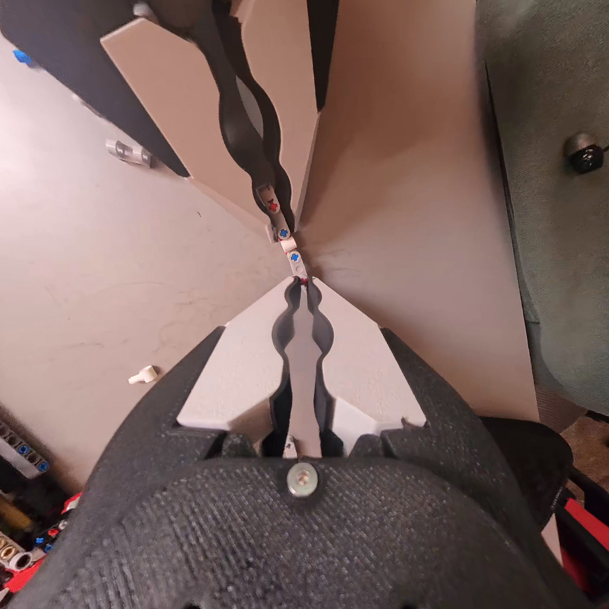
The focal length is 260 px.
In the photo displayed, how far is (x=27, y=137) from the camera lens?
0.444 feet

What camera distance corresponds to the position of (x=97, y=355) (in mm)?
163

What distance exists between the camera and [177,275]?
163 mm

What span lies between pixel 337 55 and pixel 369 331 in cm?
17.2

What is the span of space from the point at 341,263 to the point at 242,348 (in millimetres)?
114

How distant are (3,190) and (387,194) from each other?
22.3cm

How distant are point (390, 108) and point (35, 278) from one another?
0.24 metres

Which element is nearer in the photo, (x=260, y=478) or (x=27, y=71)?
(x=260, y=478)

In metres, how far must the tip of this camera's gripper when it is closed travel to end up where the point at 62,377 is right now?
0.17

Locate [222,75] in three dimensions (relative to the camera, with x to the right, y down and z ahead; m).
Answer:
(-0.046, -0.130, 0.145)

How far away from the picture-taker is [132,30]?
7.0 cm

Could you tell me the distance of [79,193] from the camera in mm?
144

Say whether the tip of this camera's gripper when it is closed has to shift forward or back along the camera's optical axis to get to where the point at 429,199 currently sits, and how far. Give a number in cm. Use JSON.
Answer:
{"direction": "forward", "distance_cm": 3.0}

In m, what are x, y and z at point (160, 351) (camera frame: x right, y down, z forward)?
(-0.096, 0.031, 0.170)

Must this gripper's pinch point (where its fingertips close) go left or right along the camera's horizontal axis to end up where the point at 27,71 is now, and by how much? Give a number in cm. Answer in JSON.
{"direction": "left", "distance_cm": 14.1}

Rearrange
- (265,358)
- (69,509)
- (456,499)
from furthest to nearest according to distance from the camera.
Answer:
1. (69,509)
2. (265,358)
3. (456,499)

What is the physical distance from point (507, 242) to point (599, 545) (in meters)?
0.75

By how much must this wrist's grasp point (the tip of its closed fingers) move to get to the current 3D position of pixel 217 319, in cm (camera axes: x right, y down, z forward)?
(-5.9, 2.5, 2.0)

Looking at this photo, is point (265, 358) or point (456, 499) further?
point (265, 358)

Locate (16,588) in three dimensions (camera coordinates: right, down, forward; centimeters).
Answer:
(-17.4, 17.2, 15.4)

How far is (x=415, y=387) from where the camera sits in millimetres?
73

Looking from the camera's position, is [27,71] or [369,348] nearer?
[369,348]

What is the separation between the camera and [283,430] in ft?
0.64

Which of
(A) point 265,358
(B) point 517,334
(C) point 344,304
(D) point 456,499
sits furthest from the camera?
(B) point 517,334

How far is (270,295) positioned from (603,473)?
7.928 ft

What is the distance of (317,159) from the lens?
0.16m

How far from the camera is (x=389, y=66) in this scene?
161mm
